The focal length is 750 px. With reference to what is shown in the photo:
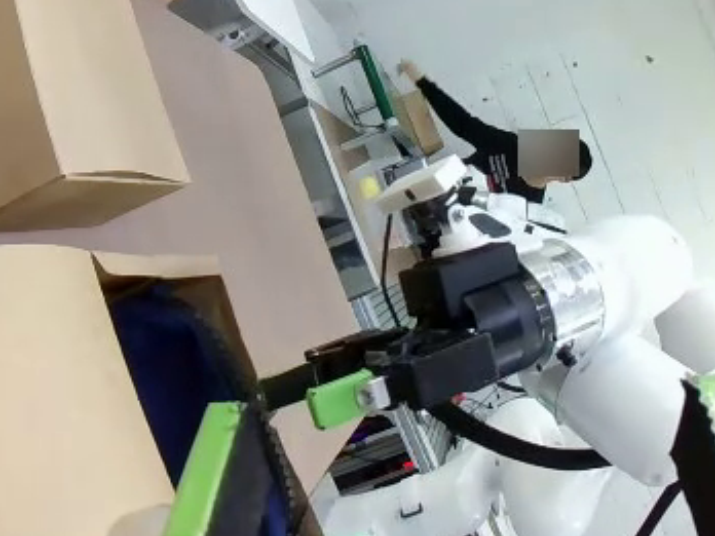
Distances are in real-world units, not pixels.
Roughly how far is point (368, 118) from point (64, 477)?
2488 mm

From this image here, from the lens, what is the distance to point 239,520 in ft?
0.378

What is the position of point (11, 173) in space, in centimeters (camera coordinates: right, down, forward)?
(-19.0, -4.8, 37.6)

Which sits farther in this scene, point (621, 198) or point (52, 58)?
point (621, 198)

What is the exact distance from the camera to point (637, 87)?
3316 mm

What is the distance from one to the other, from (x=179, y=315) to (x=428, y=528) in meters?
0.695

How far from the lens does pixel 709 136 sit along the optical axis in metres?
3.279

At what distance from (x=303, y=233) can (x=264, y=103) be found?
22.2 cm

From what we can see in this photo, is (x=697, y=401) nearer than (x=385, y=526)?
Yes

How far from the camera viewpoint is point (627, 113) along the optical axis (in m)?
3.327

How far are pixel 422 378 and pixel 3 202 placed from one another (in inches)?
9.79

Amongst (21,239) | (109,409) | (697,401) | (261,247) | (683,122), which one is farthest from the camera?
(683,122)

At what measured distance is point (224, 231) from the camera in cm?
81.7

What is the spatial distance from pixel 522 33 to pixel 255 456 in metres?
3.529

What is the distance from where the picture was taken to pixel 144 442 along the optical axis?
14.15 inches

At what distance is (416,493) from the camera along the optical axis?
3.446 feet

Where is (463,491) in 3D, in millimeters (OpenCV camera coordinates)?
(146, 322, 1028)

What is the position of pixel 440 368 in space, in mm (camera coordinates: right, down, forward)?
(44, 55, 400)

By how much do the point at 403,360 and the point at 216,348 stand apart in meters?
0.145

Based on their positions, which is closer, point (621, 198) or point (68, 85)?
point (68, 85)

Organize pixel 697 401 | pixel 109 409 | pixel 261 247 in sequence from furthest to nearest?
pixel 261 247 > pixel 109 409 > pixel 697 401

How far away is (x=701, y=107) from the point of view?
327.9 centimetres

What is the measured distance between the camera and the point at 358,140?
8.028ft
